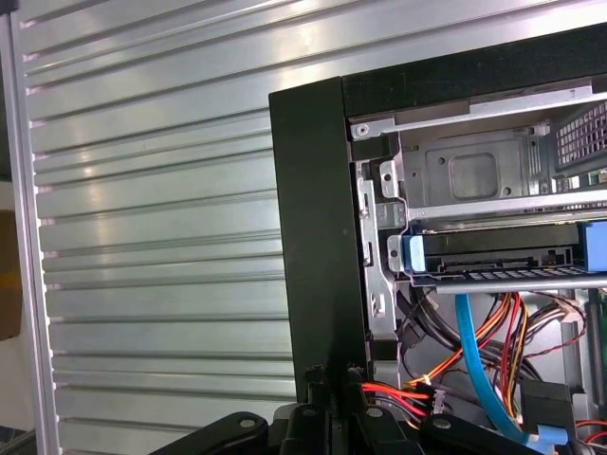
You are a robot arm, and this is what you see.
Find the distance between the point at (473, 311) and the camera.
30.8cm
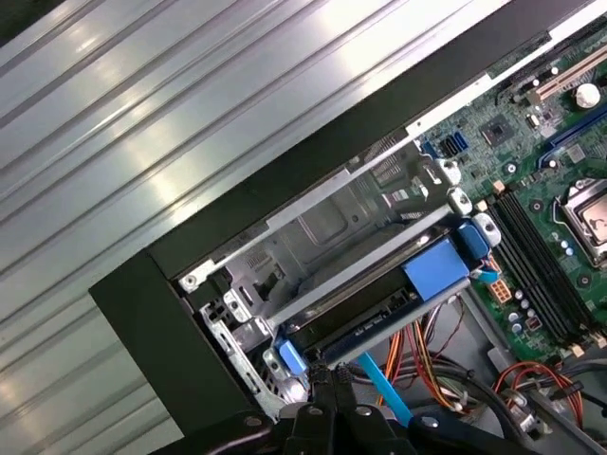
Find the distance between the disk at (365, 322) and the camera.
18.9cm
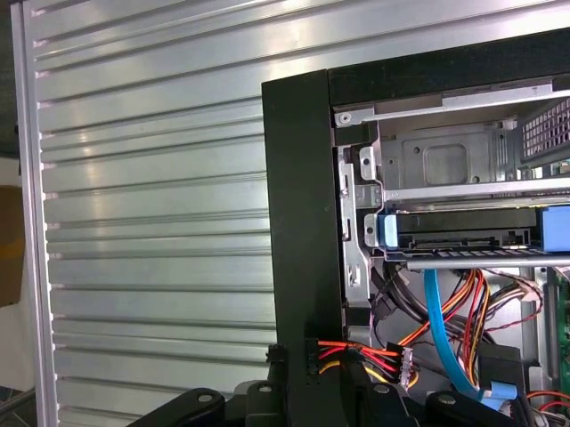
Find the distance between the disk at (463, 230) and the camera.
17.8cm
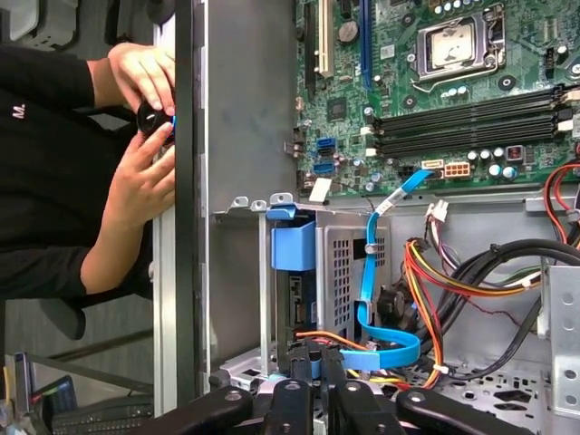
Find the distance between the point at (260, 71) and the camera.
34.7cm
